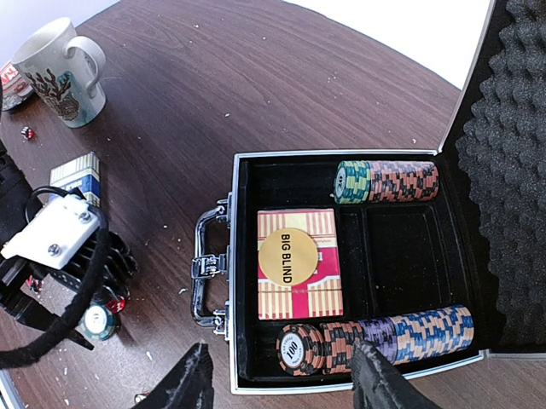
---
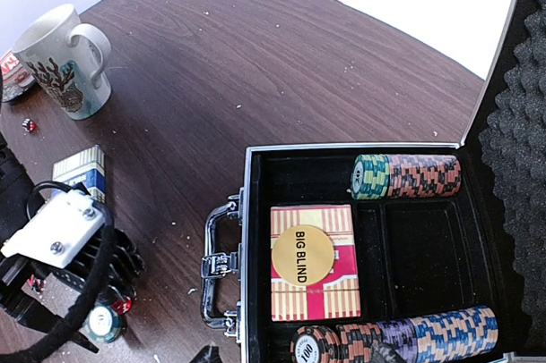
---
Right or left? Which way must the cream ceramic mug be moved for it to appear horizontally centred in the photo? right
